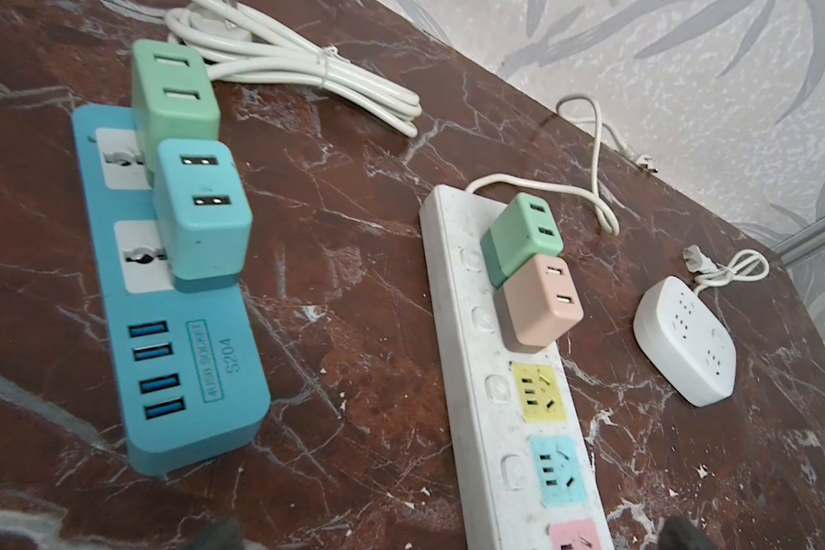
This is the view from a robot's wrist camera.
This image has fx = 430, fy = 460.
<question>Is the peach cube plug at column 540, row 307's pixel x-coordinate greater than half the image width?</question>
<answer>yes</answer>
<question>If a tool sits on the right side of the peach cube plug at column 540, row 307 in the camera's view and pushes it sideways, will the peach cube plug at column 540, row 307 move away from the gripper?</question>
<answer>no</answer>
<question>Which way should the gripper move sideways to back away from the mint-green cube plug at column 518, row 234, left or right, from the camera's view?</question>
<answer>left</answer>
